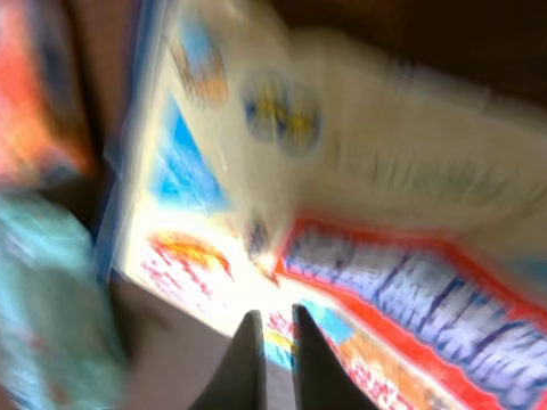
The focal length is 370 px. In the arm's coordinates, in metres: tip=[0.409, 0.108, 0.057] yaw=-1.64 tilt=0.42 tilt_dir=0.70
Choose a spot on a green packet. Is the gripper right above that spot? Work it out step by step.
Green packet: pixel (46, 320)
Spot straight below the gripper: (308, 270)
Offset right in the image ≈ -0.108 m
Offset up in the image ≈ -0.024 m
Image right, in the arm's axes = (cos(yaw), sin(yaw)) = (cos(-1.64), sin(-1.64)) = (-0.069, -0.998)
Image up, in the arm's axes = (-sin(yaw), cos(yaw)) = (0.998, -0.069)
Move = offset right × image right + offset up × image up = -0.108 × (-0.069, -0.998) + (-0.024) × (0.998, -0.069) = (-0.017, 0.109) m
Goal = tip + move = (0.409, 0.108) + (-0.017, 0.109) = (0.392, 0.217) m
Length of the move = √((-0.017)² + 0.109²) = 0.110 m
Lined up (within 0.02 m)? 0.110 ≥ 0.02, so no
